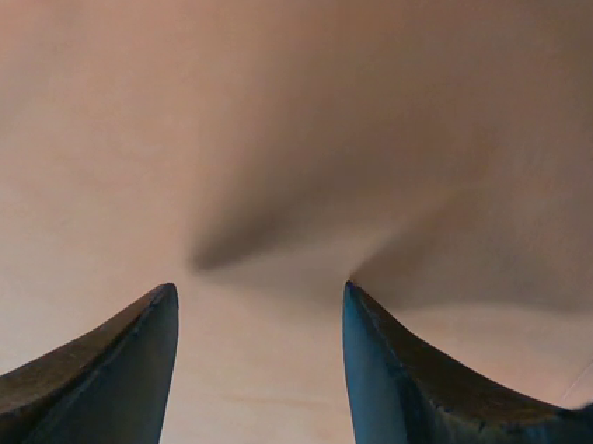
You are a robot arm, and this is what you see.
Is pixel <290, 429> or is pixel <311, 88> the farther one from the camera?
Pixel <290, 429>
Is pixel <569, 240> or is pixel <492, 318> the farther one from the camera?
Pixel <492, 318>
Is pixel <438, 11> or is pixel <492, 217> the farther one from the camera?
Pixel <492, 217>
